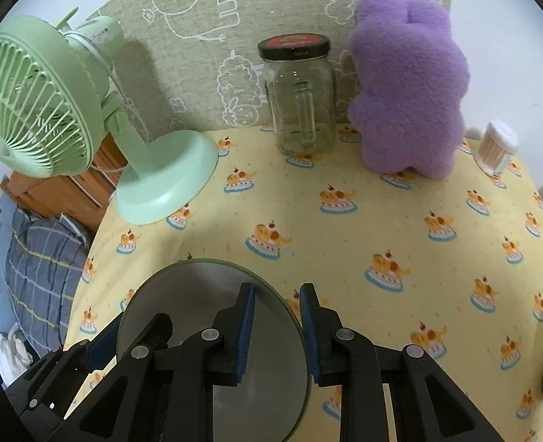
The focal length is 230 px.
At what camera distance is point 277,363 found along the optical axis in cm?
10.4

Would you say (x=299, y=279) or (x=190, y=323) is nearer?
(x=190, y=323)

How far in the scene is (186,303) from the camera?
0.445 feet

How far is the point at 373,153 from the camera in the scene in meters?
0.227

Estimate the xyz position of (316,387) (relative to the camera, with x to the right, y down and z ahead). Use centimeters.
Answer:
(3.5, 12.9, 14.4)

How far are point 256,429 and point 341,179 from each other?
0.241m

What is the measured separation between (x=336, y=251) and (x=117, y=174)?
458 mm

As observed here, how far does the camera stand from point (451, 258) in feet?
0.571

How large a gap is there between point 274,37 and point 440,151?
0.211m

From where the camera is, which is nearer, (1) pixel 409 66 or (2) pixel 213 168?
(1) pixel 409 66

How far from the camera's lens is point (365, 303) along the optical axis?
0.173 m

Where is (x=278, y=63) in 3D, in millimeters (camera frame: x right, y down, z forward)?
(6, -146, 179)

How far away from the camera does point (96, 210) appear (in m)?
0.595

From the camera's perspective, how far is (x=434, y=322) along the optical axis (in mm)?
149

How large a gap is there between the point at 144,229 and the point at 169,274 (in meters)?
0.162

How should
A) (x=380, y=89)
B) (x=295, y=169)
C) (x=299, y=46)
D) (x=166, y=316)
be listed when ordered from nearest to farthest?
(x=166, y=316), (x=299, y=46), (x=380, y=89), (x=295, y=169)

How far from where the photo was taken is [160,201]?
0.262 m
